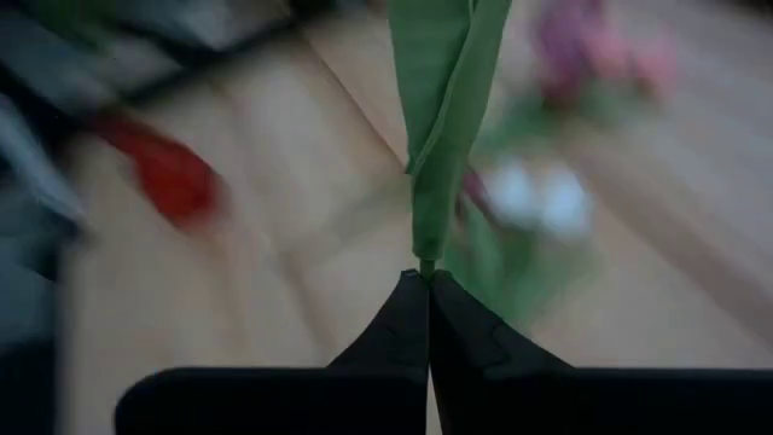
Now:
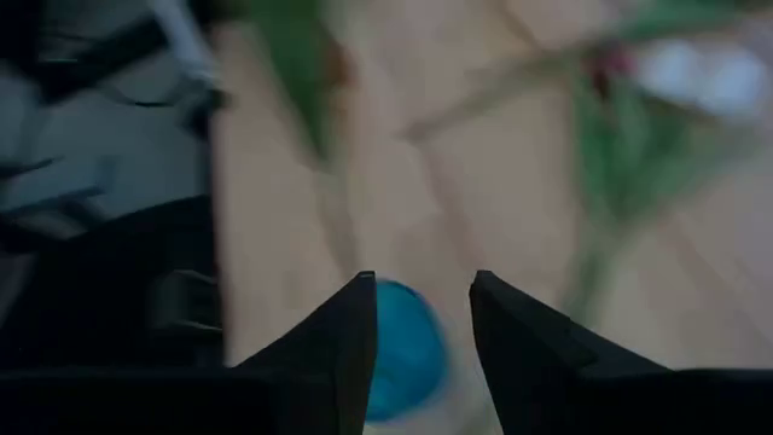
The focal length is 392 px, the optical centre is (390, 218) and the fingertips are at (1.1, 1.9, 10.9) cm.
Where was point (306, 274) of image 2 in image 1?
out of view
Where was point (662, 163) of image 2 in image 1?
[518, 282]
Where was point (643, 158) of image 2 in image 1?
[499, 278]
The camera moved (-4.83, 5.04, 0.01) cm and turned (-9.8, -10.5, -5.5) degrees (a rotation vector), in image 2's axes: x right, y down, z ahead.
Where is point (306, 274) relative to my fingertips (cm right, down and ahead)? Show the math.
Match in image 1: out of view, so can't triangulate
Depth by eye ≈ 31.3 cm
Right of the camera = (x - centre x) · depth / focal length = (306 - 390) · 31.3 / 392 = -6.7 cm
Down from the camera = (y - centre y) · depth / focal length = (274 - 218) · 31.3 / 392 = 4.5 cm
Offset = (right, down, depth) - fingertips = (-6.7, 4.5, 31.3) - (1.1, 1.9, 10.9) = (-7.8, 2.6, 20.4) cm
Between the fingers? no
